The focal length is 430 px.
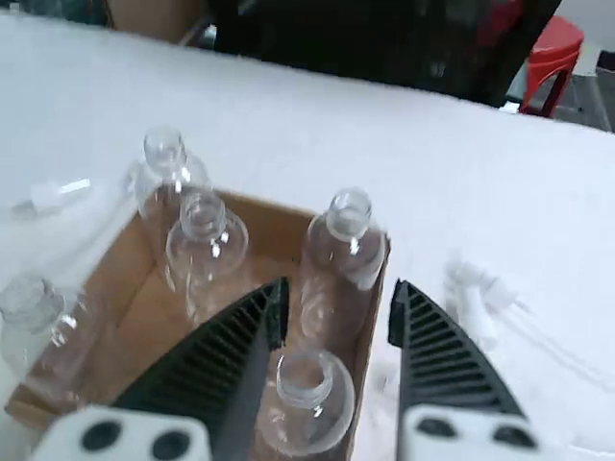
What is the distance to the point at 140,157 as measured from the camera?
34.0cm

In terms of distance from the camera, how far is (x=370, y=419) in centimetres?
24.3

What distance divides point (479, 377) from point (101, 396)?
215mm

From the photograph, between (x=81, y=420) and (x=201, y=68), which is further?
(x=201, y=68)

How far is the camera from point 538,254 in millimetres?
323

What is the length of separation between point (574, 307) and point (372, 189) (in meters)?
0.165

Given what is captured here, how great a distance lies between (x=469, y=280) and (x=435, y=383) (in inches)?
8.72

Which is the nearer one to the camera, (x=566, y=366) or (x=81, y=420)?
(x=81, y=420)

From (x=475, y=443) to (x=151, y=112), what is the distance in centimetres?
36.8

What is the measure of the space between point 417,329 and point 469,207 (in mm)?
259

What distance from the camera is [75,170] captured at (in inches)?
12.79

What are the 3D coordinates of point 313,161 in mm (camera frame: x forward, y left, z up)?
(358, 2, 57)

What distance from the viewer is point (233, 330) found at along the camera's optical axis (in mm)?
113

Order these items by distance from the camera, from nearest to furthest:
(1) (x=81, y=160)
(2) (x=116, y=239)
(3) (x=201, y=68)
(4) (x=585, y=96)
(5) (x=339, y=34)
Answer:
(2) (x=116, y=239)
(1) (x=81, y=160)
(3) (x=201, y=68)
(5) (x=339, y=34)
(4) (x=585, y=96)

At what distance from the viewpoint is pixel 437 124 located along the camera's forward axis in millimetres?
402

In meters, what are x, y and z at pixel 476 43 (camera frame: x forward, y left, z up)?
(0.513, -0.189, 0.221)

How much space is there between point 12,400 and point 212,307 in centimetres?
11.1

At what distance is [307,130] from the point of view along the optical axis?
0.380 m

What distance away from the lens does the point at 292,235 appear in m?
0.282

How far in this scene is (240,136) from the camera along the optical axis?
366 mm

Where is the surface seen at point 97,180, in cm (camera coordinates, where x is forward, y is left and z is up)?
(32.2, 16.1, 3.8)

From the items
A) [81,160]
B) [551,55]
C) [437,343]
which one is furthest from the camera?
[551,55]

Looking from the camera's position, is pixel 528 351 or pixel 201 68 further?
pixel 201 68
